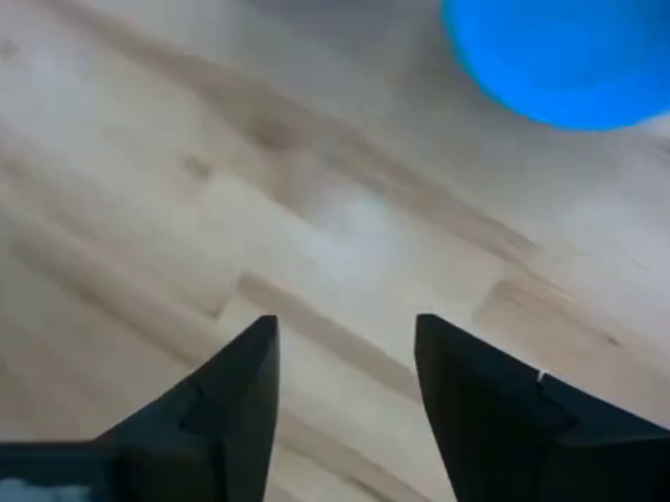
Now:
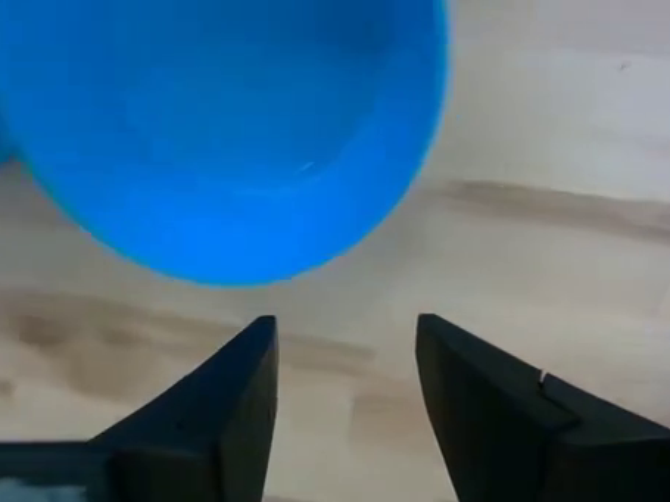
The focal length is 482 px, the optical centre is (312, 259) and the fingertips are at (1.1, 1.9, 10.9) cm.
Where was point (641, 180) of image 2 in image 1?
out of view
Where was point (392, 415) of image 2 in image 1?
[526, 313]
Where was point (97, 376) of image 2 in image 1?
[299, 191]
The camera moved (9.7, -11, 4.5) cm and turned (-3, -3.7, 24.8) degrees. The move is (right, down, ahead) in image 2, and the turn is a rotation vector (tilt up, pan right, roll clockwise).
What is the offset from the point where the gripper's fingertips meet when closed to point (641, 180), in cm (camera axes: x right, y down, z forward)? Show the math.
Match in image 1: out of view, so can't triangulate
Depth ≈ 15.6 cm
Right of the camera ≈ 10.8 cm
Down from the camera ≈ -2.6 cm
From the fingertips = (right, down, depth) - fingertips = (10.8, -2.6, 15.6) - (1.1, 1.9, 10.9) = (9.7, -4.5, 4.7) cm
If I closed now, would that point be between the fingertips? no
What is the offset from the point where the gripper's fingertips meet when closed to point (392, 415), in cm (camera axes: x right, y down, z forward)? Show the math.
Match in image 1: (526, 313)
Lens distortion: small
With the camera's turn undone = (526, 313) rotated by (3, 3.7, -24.8) degrees = (561, 185)
Disparity in y = 185 - 415 = -230 px
Pixels from centre = 185 - 259 = -74 px
Depth = (focal length * move down - pixels from centre * move ahead) / disparity = (482 * (-11) - (-74) * 4.5) / (-230) = (-5302 - (-333)) / (-230) = -4969 / (-230) = 21.6 cm
Right of the camera = (x - centre x) * depth / focal length = (392 - 312) * 21.6 / 482 = 3.6 cm
Down from the camera = (y - centre y) * depth / focal length = (415 - 259) * 21.6 / 482 = 7.0 cm
From the fingertips = (right, down, depth) - fingertips = (3.6, 7.0, 21.6) - (1.1, 1.9, 10.9) = (2.5, 5.1, 10.7) cm
If I closed now, would that point be between the fingertips? no
